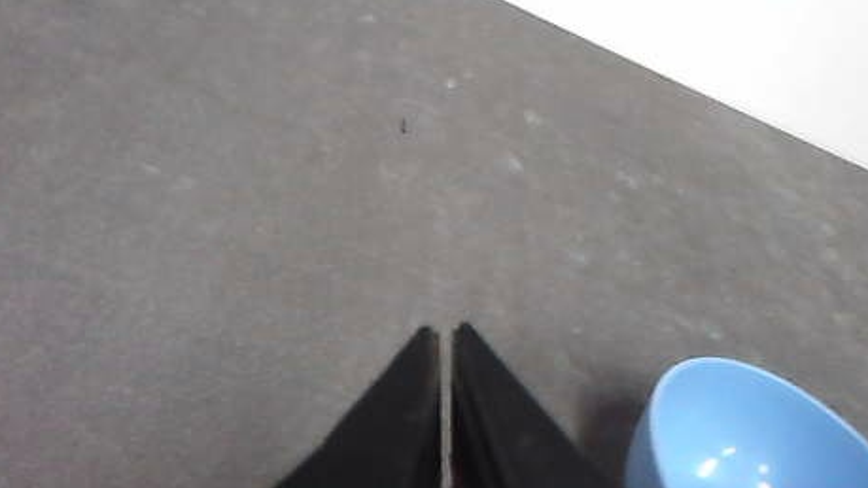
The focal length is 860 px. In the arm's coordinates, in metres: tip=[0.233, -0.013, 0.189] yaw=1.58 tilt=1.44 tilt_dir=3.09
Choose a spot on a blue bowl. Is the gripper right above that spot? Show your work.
Blue bowl: pixel (783, 483)
Spot straight below the gripper: below the picture
Error right in the picture ~ 0.224 m
Error up in the picture ~ 0.163 m
Picture right, in the arm's axes = (cos(yaw), sin(yaw)) = (cos(1.58), sin(1.58)) = (-0.009, 1.000)
Picture up, in the arm's axes = (-sin(yaw), cos(yaw)) = (-1.000, -0.009)
Move = error right * picture right + error up * picture up = 0.224 * (-0.009, 1.000) + 0.163 * (-1.000, -0.009) = (-0.165, 0.223) m
Goal = tip + move = (0.233, -0.013) + (-0.165, 0.223) = (0.068, 0.210) m
Length of the move = sqrt((-0.165)**2 + 0.223**2) = 0.277 m
Lined up (within 0.02 m)? 0.277 >= 0.02, so no
